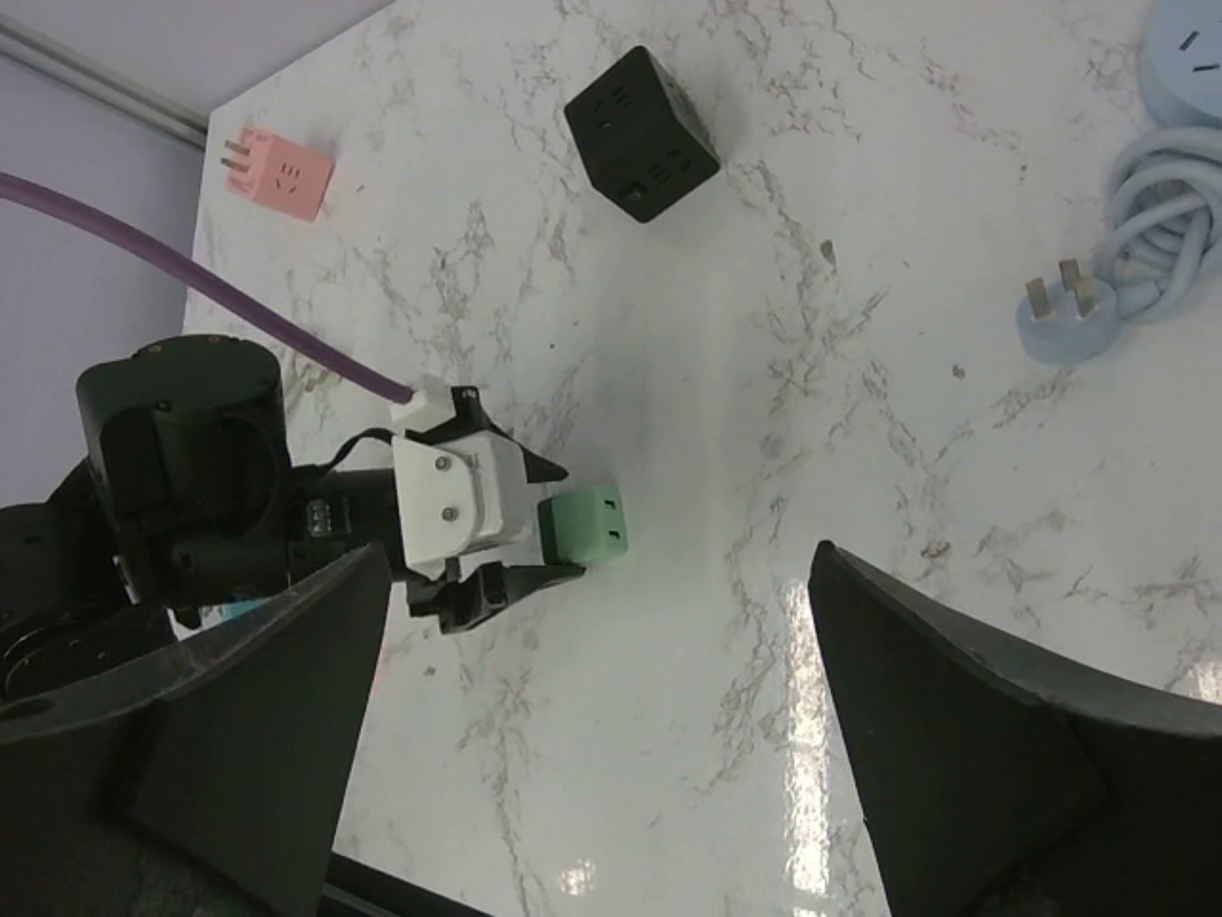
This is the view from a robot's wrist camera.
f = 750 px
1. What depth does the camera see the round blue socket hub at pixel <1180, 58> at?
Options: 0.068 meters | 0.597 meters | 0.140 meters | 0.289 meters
0.289 meters
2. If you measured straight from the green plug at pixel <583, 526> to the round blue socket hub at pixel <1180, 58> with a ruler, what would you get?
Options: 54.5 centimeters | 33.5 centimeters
33.5 centimeters
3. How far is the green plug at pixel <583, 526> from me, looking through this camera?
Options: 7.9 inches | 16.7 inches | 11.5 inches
16.7 inches
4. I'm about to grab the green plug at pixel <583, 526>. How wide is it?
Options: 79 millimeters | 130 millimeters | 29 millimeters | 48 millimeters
48 millimeters
